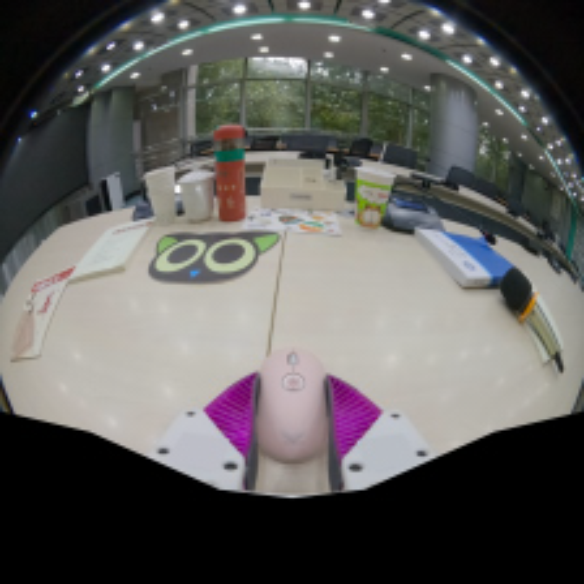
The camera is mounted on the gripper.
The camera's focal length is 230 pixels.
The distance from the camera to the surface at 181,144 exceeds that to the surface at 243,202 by 3205 millimeters.
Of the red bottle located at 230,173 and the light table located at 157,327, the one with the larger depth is the red bottle.
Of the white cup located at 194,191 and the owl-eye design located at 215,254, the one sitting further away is the white cup.
